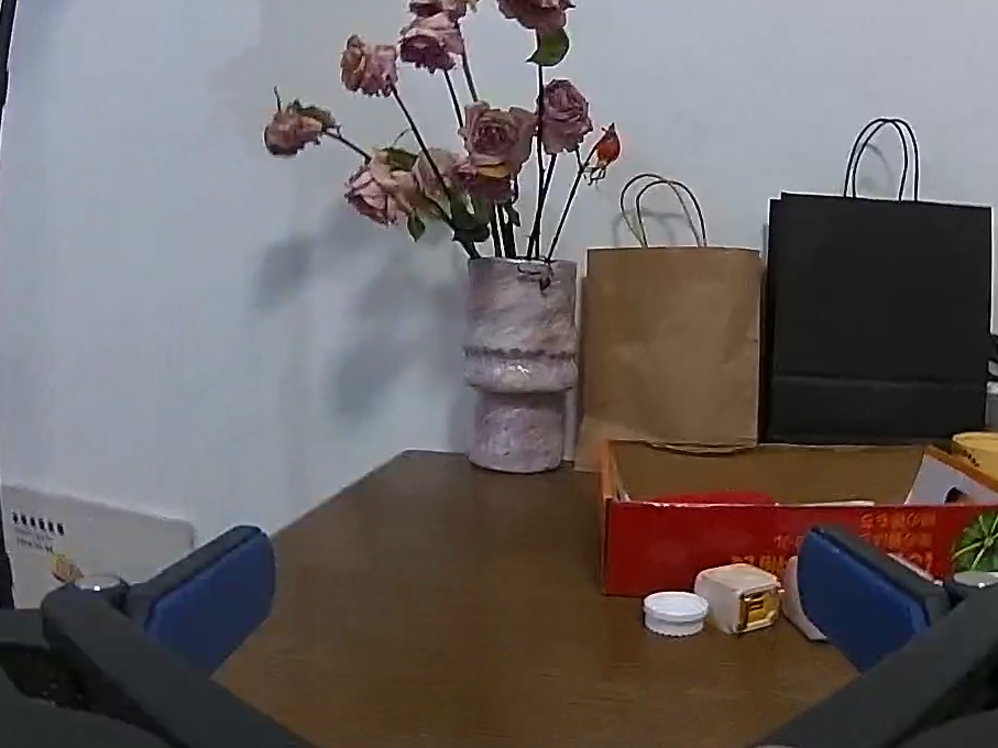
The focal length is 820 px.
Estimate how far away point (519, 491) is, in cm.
84.7
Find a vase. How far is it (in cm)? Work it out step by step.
Pixel: (521, 348)
Endpoints: (465, 364), (575, 365)
Span in the image = √((575 - 465)² + (365 - 364)²) = 110 px
True span ≈ 12.4 cm
Distance = focal length × true span / span in the image = 820 × 12.4 / 110 = 92.4 cm
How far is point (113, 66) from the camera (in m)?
1.11
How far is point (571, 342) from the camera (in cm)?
93.7
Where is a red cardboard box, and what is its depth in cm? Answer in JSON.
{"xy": [680, 512], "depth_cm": 54.7}
